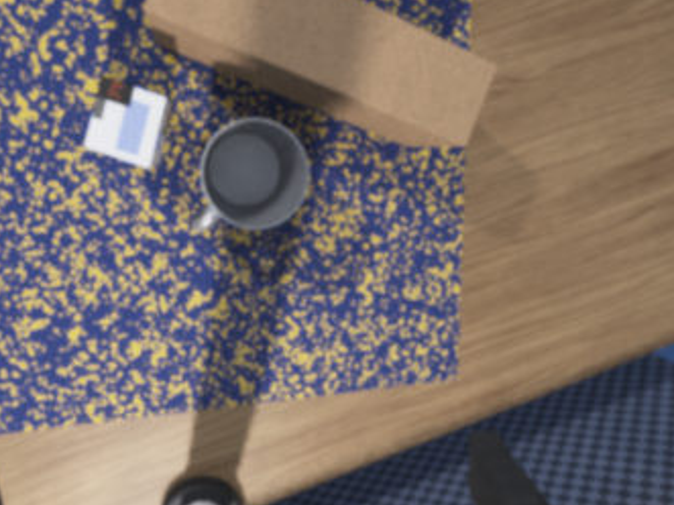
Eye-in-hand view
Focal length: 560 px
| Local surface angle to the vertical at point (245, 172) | 90 deg |
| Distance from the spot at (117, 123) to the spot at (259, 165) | 168 mm |
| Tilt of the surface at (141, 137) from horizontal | 0 deg |
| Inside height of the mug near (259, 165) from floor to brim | 105 mm |
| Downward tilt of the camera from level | 73 deg |
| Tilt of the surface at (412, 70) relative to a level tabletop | 0 deg |
